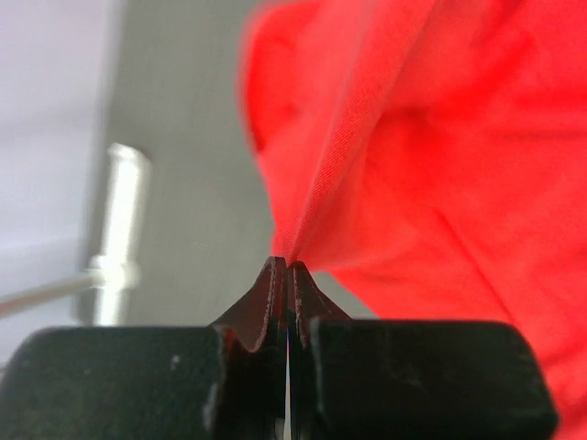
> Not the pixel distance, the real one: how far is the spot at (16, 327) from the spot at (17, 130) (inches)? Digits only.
12.4
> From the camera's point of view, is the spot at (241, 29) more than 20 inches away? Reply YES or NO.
NO
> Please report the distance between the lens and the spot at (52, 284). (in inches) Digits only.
17.1
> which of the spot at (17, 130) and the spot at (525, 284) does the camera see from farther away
spot at (17, 130)
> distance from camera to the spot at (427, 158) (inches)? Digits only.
11.1
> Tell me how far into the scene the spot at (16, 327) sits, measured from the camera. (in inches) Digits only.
21.7
